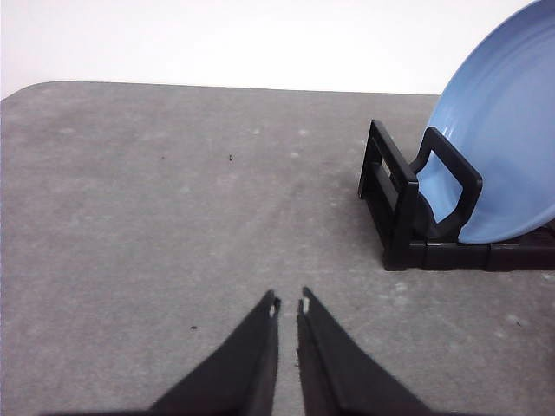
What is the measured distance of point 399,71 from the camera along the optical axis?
71.2 centimetres

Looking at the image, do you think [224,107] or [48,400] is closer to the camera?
[48,400]

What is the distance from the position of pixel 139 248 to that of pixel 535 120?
330mm

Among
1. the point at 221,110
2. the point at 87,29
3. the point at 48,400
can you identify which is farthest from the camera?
the point at 87,29

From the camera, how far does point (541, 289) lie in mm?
302

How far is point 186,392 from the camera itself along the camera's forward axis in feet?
0.238

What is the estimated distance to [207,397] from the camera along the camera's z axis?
0.233ft

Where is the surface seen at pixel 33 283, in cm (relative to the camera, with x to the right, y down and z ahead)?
(-18.1, 5.4, 28.0)

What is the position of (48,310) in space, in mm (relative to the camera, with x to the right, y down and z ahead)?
(-158, 68, 261)

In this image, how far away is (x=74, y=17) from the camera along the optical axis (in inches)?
25.52

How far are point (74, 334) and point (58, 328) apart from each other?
12mm

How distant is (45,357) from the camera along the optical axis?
23.1 centimetres

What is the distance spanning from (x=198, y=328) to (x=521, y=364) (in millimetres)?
204

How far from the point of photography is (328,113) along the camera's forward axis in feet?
2.054

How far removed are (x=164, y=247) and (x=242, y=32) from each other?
18.83 inches

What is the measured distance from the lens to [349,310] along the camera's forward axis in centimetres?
27.5

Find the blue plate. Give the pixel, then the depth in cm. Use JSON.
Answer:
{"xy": [504, 147], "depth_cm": 33.2}

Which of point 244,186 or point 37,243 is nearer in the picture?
point 37,243
